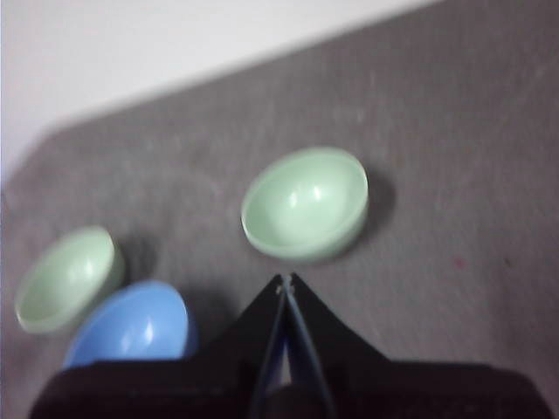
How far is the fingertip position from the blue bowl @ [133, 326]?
around 348 millimetres
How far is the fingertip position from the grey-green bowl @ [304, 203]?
around 308 millimetres
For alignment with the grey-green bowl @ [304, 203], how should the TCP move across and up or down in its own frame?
right 21 millimetres and down 82 millimetres
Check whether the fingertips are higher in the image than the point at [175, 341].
yes
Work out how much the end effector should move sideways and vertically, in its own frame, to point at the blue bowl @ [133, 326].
left 163 millimetres and down 200 millimetres
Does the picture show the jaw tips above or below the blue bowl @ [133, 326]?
above
